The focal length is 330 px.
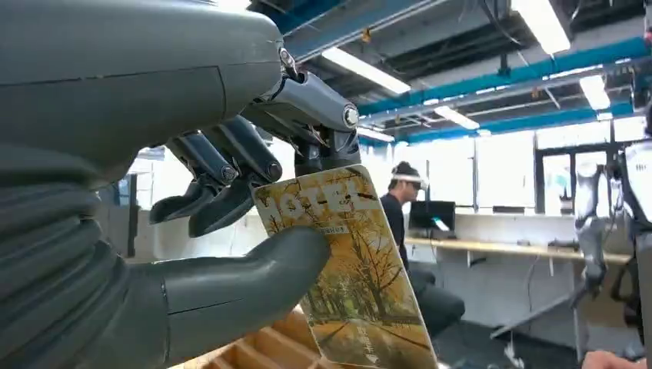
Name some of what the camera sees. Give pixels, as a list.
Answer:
- card (346, 269)

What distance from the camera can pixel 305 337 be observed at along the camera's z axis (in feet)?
1.023

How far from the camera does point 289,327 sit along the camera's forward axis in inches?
12.89

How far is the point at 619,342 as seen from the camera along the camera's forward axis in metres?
1.947

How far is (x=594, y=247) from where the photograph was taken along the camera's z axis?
1571 millimetres
